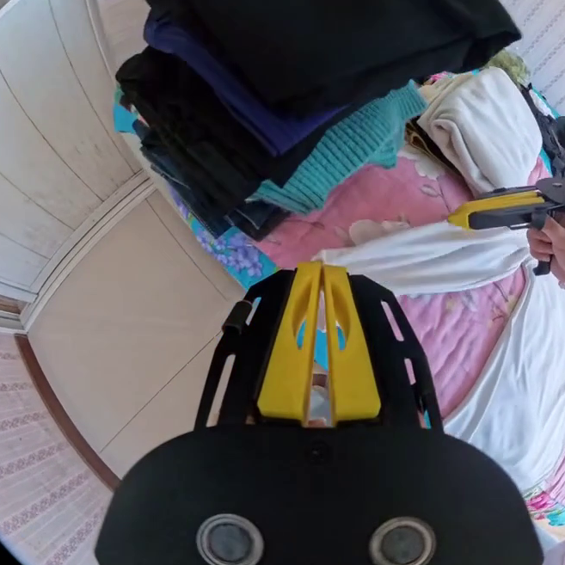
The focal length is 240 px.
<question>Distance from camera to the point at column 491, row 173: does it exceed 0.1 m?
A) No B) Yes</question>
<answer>B</answer>
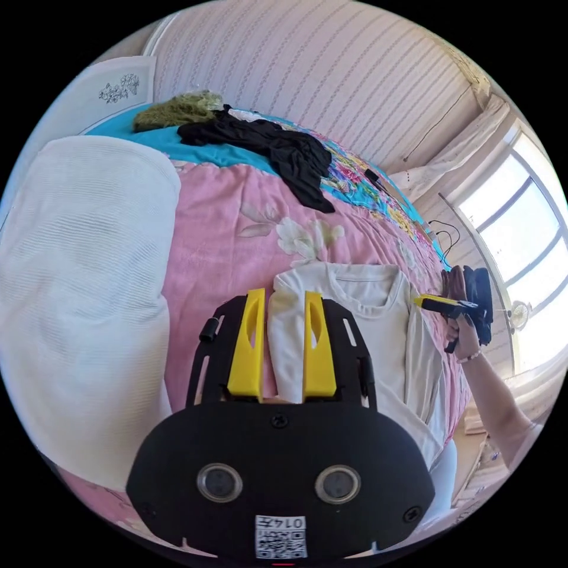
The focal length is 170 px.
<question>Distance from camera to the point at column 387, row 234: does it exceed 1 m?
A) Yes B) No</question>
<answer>B</answer>
